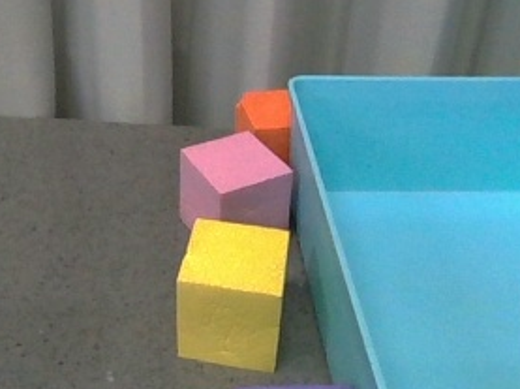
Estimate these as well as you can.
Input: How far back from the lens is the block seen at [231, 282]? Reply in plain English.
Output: 16.5 inches, roughly.
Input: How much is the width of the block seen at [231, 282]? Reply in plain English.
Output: I'd estimate 2.4 inches.
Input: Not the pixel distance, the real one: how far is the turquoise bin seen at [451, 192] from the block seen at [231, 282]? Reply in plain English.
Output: Somewhere around 10.7 inches.
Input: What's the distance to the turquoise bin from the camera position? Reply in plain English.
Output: Estimated at 23.7 inches.
